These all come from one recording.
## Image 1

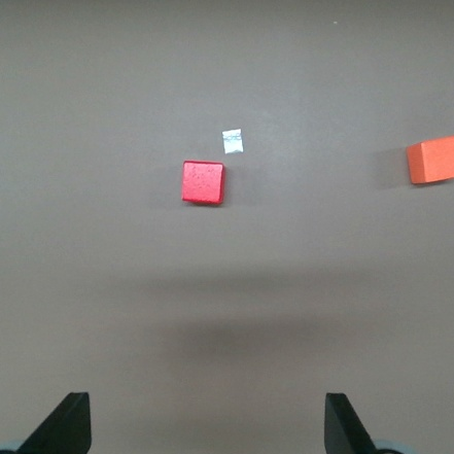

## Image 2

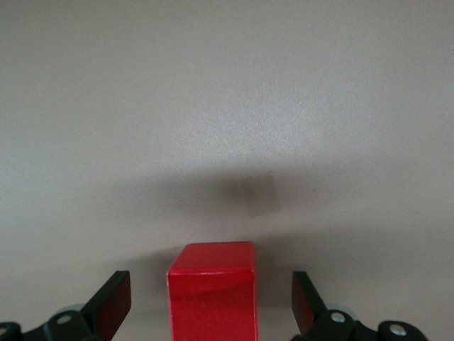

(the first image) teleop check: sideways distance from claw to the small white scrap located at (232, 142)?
0.007 meters to the right
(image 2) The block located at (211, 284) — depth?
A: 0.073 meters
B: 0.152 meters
B: 0.152 meters
